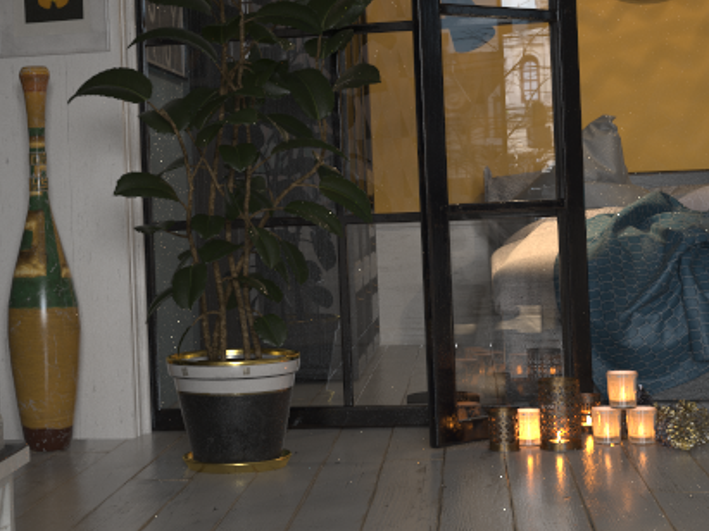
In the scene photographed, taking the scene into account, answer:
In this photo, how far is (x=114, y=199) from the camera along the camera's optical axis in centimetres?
458

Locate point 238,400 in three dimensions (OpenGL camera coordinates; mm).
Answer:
(-298, -348, -3938)

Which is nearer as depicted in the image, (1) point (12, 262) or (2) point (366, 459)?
(2) point (366, 459)

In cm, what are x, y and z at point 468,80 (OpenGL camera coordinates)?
(32, 52, -432)

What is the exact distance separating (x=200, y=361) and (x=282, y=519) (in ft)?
2.20

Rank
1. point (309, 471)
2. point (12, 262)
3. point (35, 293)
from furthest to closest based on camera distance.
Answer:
1. point (12, 262)
2. point (35, 293)
3. point (309, 471)

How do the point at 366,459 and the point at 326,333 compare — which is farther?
the point at 326,333

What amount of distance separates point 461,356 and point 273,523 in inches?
43.4

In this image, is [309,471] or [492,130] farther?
[492,130]

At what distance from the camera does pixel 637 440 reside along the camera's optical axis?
4263 millimetres

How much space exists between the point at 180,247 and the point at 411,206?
0.72 m

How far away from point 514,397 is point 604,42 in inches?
126

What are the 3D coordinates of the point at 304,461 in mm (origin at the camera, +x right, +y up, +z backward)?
(-137, -525, -4145)

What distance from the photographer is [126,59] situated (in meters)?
4.63

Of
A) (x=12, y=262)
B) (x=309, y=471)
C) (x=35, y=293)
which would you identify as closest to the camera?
(x=309, y=471)

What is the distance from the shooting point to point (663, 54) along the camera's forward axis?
721 cm

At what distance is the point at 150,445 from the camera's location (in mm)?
4453

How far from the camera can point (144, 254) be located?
4.70m

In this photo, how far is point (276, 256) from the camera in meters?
3.96

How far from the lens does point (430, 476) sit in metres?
3.87

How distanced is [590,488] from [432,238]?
0.87m

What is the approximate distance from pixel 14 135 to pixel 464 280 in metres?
1.44

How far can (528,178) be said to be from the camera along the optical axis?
448 cm
